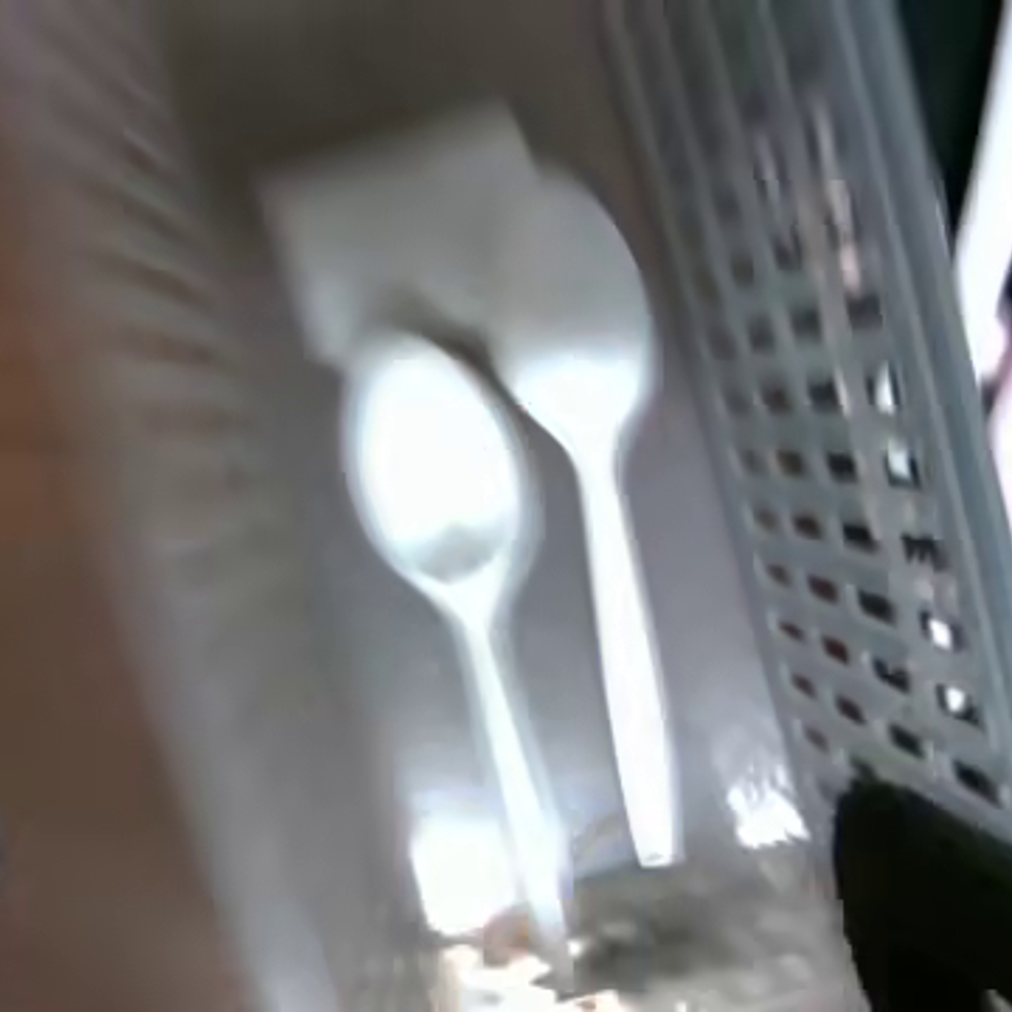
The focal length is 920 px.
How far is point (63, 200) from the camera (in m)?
0.219
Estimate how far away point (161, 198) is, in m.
0.219
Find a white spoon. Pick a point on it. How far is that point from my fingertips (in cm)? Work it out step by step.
Where the fingertips would meet: pixel (392, 831), depth ≈ 9.5 cm
White spoon: pixel (572, 324), depth ≈ 21.9 cm
Ahead = object depth − fingertip depth = 21.9 − 9.5 = 12.4 cm
Right of the fingertips ≈ 4.2 cm
Down from the fingertips ≈ -7.8 cm
Distance = √(ahead² + right² + down²) = √(12.4² + 4.2² + (-7.8)²) = 15.2 cm
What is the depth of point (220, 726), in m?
0.230
